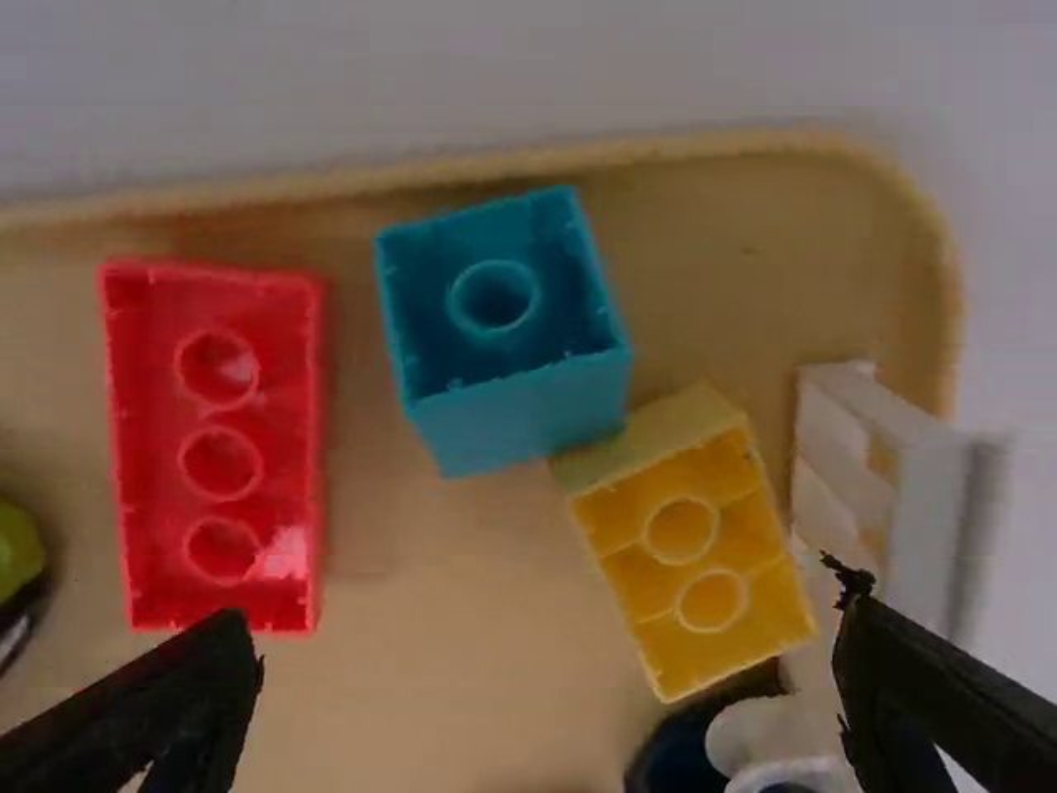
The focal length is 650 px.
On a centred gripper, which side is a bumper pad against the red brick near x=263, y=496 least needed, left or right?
right

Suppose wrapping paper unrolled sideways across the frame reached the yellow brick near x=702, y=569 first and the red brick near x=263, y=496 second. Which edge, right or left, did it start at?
right

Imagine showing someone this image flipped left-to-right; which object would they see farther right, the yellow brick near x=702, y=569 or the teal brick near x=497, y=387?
the teal brick

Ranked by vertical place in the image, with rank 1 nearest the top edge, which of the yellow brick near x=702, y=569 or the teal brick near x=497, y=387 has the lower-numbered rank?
the teal brick

